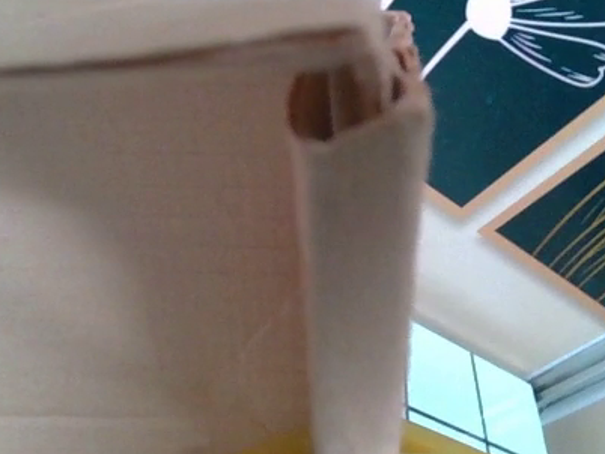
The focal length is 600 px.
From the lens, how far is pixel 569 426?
2.095ft

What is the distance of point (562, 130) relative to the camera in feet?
1.480

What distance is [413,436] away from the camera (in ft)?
0.263

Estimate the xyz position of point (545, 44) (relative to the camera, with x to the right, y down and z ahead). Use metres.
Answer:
(0.170, -0.128, 0.405)

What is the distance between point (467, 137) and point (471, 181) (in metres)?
0.044

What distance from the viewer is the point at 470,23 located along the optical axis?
399mm

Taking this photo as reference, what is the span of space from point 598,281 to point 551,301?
4.9cm

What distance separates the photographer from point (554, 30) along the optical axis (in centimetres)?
39.8

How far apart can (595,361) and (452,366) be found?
18.7 centimetres

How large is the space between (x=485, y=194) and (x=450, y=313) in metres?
0.148

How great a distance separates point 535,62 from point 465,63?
49 millimetres

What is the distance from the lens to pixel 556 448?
63.6 cm

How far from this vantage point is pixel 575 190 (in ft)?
1.608

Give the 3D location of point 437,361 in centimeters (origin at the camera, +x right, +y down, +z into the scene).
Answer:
(12.7, 12.7, 55.3)

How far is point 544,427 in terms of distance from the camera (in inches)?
26.01

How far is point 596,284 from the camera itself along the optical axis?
56.6 cm

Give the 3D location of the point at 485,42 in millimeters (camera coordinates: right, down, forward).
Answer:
(128, -128, 407)

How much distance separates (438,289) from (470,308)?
0.151 feet
